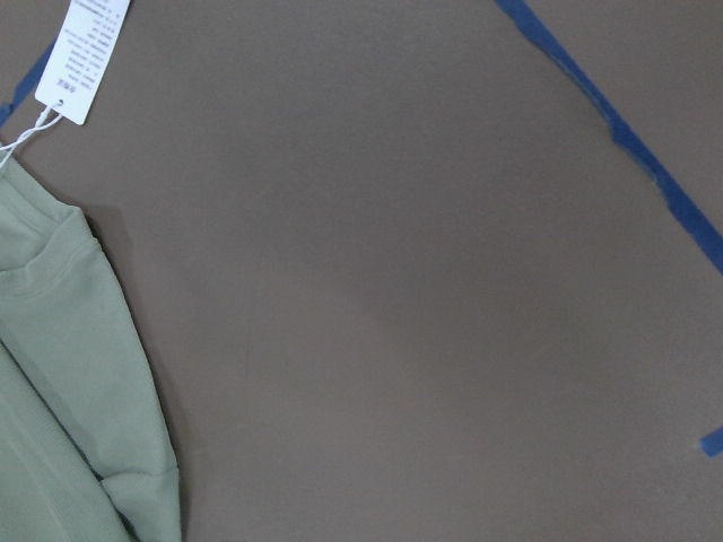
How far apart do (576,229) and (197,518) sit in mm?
282

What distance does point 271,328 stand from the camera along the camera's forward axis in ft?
0.991

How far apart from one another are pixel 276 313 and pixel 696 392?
21.7cm

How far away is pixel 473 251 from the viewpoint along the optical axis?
26.7 centimetres

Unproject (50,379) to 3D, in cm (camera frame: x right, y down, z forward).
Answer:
(-20.9, 7.4, 34.9)

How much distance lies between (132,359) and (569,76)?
0.296 metres

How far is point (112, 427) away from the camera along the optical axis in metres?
0.336

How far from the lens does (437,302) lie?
0.897 ft

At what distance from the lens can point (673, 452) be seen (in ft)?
0.825

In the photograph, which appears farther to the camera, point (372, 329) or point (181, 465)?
point (181, 465)

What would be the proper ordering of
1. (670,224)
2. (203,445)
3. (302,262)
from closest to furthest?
1. (670,224)
2. (302,262)
3. (203,445)

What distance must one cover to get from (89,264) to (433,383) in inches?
8.89

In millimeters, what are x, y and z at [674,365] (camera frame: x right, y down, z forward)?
(149, 46, 248)

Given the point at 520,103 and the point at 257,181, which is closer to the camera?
the point at 520,103

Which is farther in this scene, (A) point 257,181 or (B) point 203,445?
(B) point 203,445

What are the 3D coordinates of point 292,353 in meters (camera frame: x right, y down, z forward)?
(-0.041, 0.049, 0.300)

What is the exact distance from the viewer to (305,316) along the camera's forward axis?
0.969 ft

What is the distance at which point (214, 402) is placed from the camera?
31.7 centimetres

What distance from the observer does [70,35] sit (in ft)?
1.038

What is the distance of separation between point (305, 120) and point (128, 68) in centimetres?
11.9

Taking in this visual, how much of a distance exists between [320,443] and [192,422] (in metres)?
0.084

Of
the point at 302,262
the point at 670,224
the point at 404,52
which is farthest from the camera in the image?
the point at 302,262

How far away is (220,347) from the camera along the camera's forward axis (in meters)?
0.312
